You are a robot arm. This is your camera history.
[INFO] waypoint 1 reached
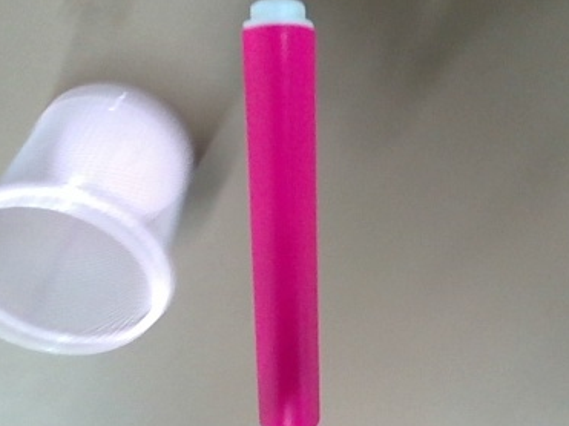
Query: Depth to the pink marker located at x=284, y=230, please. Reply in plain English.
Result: Relative to the camera, the pink marker located at x=284, y=230 sits at a depth of 12.3 centimeters.
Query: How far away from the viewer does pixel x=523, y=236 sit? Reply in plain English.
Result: In this image, the depth of pixel x=523, y=236 is roughly 36.0 centimeters.
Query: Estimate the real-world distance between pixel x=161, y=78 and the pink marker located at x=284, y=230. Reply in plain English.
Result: Between pixel x=161, y=78 and the pink marker located at x=284, y=230, the distance is 20.1 centimeters.
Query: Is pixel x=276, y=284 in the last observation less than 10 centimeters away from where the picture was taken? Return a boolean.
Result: False
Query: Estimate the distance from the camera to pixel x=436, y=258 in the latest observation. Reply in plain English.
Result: The distance from the camera to pixel x=436, y=258 in the latest observation is 37.0 centimeters.
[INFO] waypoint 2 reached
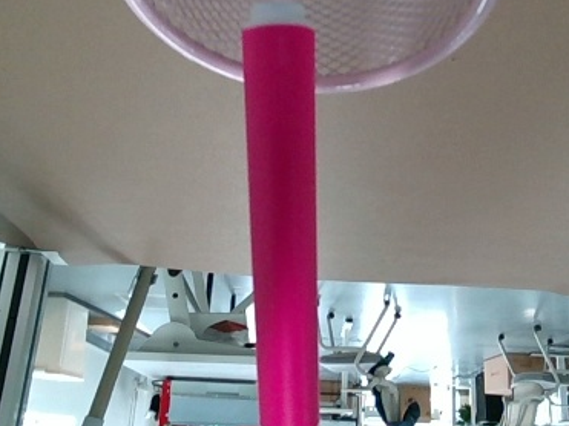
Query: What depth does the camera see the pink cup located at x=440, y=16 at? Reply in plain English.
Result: The distance from the camera to the pink cup located at x=440, y=16 comes out to 15.4 centimeters.
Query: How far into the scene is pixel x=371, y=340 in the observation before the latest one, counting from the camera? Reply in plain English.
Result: The distance from the camera to pixel x=371, y=340 in the observation before the latest one comes out to 41.6 centimeters.
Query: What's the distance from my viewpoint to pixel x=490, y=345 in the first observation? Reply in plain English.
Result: The depth of pixel x=490, y=345 in the first observation is 42.0 centimeters.
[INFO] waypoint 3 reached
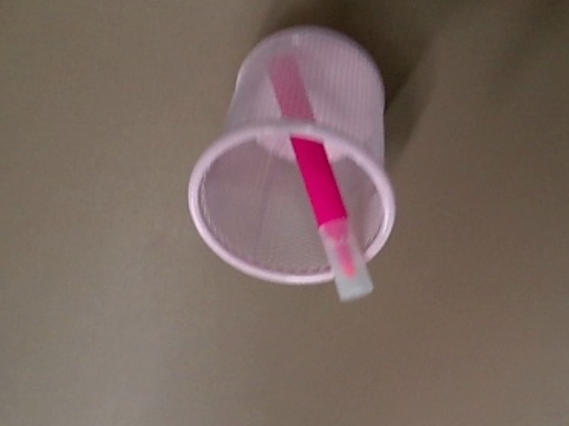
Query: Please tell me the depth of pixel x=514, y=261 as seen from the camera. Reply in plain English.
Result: The camera sees pixel x=514, y=261 at a depth of 39.1 centimeters.
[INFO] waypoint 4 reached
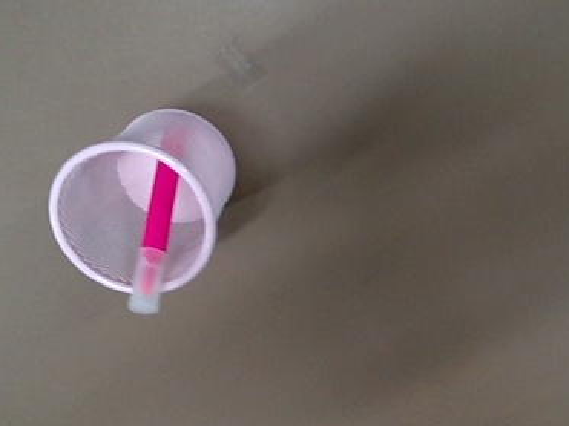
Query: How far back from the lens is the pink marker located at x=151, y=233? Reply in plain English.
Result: The distance between the lens and the pink marker located at x=151, y=233 is 34.1 centimeters.
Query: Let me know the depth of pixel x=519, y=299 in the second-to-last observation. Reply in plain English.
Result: Pixel x=519, y=299 in the second-to-last observation lies at roughly 41.5 centimeters from the camera.
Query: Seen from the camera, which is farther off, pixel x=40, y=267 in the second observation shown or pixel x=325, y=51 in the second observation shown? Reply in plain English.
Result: Of pixel x=40, y=267 in the second observation shown and pixel x=325, y=51 in the second observation shown, the one sitting further away is pixel x=40, y=267 in the second observation shown.
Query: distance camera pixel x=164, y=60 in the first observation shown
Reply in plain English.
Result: Along the camera's viewing axis, pixel x=164, y=60 in the first observation shown is 29.7 centimeters out.
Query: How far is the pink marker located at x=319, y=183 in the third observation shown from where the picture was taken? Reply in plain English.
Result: Looking through the camera, the pink marker located at x=319, y=183 in the third observation shown is about 26.5 centimeters away.
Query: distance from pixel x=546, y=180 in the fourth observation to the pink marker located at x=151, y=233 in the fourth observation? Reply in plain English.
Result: The distance of pixel x=546, y=180 in the fourth observation from the pink marker located at x=151, y=233 in the fourth observation is about 26.3 centimeters.
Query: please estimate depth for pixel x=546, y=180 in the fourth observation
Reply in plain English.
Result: Looking through the camera, pixel x=546, y=180 in the fourth observation is about 39.7 centimeters away.
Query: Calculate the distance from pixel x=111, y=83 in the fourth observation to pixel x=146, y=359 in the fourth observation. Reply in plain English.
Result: The Euclidean distance from pixel x=111, y=83 in the fourth observation to pixel x=146, y=359 in the fourth observation measures 22.0 centimeters.
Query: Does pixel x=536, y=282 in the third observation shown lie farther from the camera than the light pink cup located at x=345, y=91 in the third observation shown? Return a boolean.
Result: True
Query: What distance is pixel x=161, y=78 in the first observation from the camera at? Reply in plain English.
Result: Pixel x=161, y=78 in the first observation is at a depth of 30.2 centimeters.
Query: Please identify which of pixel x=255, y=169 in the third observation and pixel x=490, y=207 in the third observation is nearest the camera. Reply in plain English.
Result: Between pixel x=255, y=169 in the third observation and pixel x=490, y=207 in the third observation, the one more in the foreground is pixel x=255, y=169 in the third observation.
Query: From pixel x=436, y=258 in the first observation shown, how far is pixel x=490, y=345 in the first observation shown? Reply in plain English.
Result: The distance from pixel x=436, y=258 in the first observation shown to pixel x=490, y=345 in the first observation shown is 10.0 centimeters.
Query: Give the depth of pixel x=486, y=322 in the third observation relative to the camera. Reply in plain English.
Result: From the lens, pixel x=486, y=322 in the third observation is about 43.5 centimeters away.
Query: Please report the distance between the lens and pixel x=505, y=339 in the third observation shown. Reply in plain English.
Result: The range from the camera to pixel x=505, y=339 in the third observation shown is 44.6 centimeters.
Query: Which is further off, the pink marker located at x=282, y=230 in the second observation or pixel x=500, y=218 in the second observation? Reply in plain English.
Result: For the pink marker located at x=282, y=230 in the second observation versus pixel x=500, y=218 in the second observation, the deeper object is pixel x=500, y=218 in the second observation.
